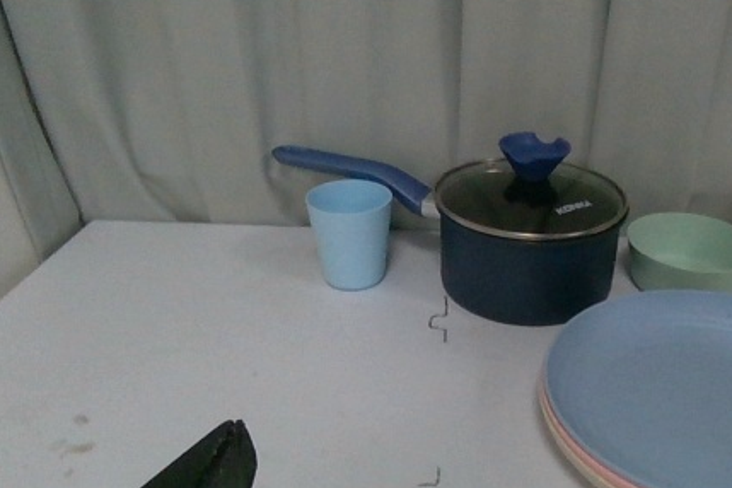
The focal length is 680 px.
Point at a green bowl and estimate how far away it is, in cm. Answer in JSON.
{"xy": [683, 249], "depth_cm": 67.7}
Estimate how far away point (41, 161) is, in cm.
66.4
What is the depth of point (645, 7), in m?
0.57
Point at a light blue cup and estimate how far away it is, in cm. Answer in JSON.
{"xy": [345, 236], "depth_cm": 58.9}
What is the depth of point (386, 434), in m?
0.47
